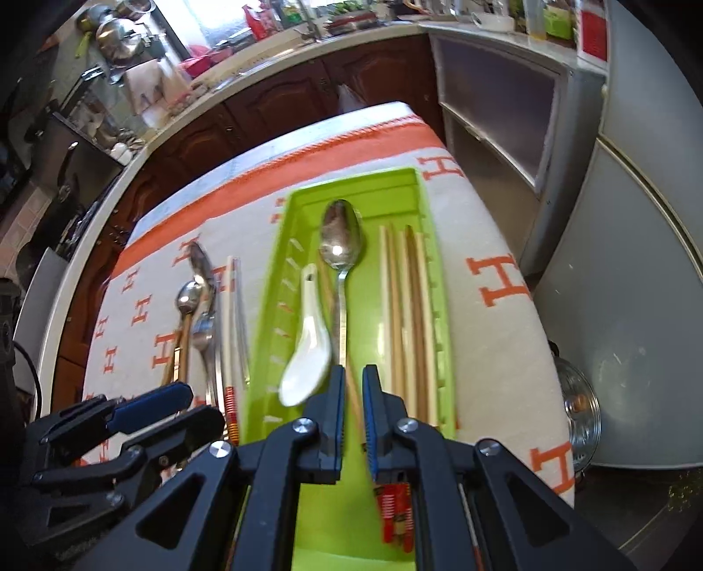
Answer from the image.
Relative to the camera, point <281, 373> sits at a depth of 177 mm.
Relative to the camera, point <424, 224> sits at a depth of 184 mm.
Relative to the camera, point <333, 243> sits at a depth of 213 mm.
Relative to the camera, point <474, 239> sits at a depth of 204 mm.
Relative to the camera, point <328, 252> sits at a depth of 214 mm.
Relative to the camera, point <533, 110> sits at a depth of 342 mm.
